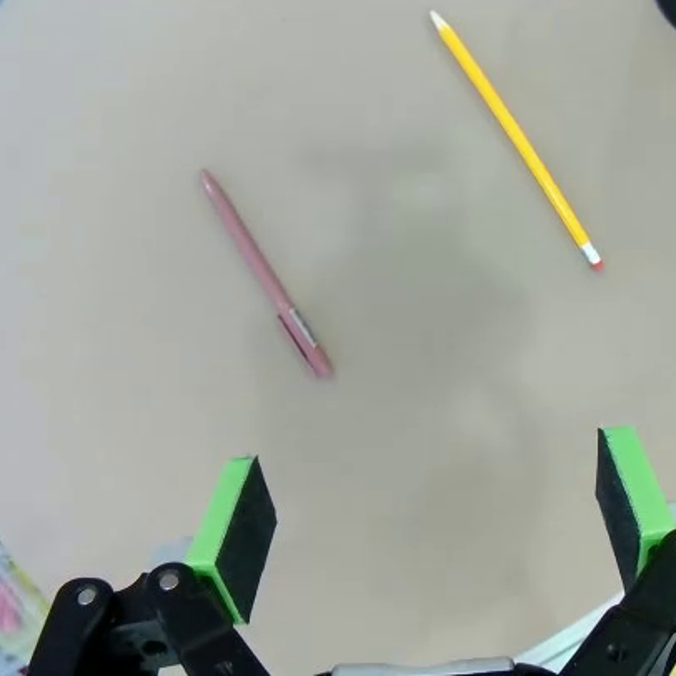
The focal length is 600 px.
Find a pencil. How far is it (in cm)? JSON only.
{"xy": [518, 142], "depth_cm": 34.4}
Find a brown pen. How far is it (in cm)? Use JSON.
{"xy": [267, 278], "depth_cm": 35.1}
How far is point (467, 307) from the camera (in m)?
0.359
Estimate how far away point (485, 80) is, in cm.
33.9
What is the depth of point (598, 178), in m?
0.353
